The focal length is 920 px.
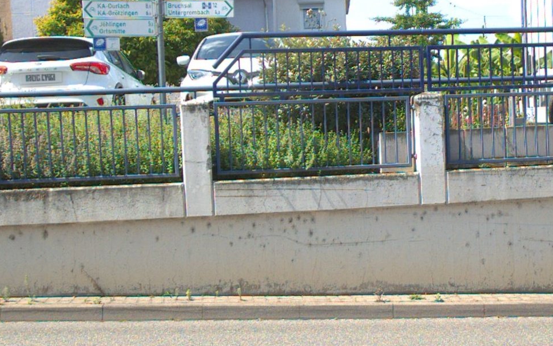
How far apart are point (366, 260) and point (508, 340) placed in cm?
222

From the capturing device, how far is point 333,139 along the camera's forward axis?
10.6 meters

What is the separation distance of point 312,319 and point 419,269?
4.61 feet

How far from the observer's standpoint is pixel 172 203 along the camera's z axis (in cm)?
993

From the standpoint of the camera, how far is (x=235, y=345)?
815 centimetres

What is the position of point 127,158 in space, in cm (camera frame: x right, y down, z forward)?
(-160, -15, 1021)

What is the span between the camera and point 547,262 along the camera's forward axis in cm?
1032

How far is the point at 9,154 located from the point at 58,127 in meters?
0.84

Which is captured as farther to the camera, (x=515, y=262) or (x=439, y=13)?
(x=439, y=13)

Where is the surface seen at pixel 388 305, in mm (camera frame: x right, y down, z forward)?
(1190, 1339, 9751)

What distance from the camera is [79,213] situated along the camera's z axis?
991 centimetres

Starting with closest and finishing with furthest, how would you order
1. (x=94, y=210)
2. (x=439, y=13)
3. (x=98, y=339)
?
(x=98, y=339)
(x=94, y=210)
(x=439, y=13)

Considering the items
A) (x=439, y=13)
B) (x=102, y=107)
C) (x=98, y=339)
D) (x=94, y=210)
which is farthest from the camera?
(x=439, y=13)

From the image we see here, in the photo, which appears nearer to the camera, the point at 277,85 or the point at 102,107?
the point at 277,85

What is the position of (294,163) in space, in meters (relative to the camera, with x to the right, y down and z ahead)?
(0.20, -0.10, 10.11)

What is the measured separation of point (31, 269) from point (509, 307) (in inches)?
201

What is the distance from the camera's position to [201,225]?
33.2ft

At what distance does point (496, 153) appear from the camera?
10440 mm

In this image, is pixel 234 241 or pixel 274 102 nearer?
pixel 234 241

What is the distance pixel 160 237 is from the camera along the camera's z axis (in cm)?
1008

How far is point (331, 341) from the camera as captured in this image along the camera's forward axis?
332 inches

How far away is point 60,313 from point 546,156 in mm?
5526

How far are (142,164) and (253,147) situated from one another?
126cm
